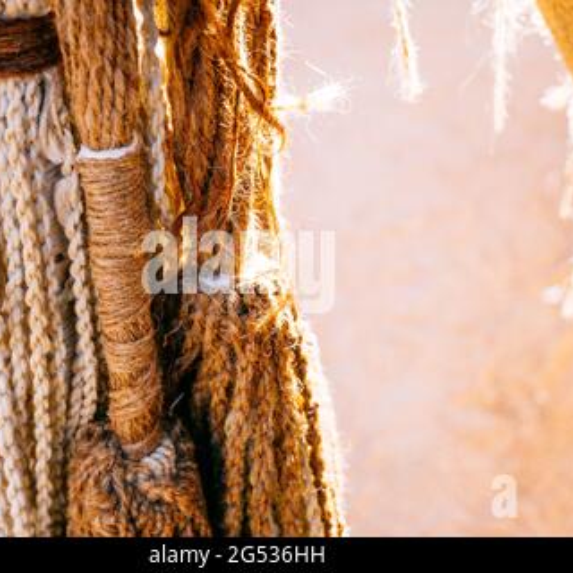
Along its longest axis, the brown jute rope near column 124, row 296 measures 15 cm.
The physical length of the white thread wrap near column 106, row 153 comes to roughly 3 cm.
Relative to the camera, the brown jute rope near column 124, row 296 sits at a depth of 76 cm.
